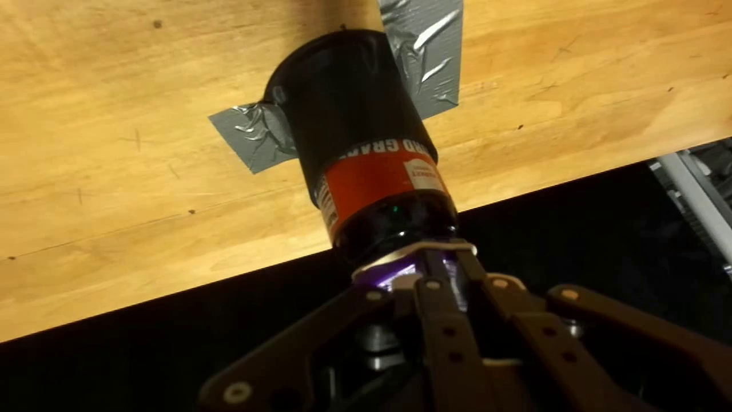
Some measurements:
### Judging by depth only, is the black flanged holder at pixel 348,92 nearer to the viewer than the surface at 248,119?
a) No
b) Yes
b)

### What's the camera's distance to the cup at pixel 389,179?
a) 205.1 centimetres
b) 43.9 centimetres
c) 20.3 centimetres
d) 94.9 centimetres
c)

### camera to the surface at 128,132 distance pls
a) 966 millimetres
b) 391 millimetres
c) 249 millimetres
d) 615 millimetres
c)

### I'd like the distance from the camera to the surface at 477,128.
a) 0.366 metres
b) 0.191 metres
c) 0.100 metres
a)

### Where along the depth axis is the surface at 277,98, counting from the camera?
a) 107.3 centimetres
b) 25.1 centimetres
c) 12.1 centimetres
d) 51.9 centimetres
b)

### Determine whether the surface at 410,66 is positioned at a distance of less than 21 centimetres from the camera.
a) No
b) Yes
a)

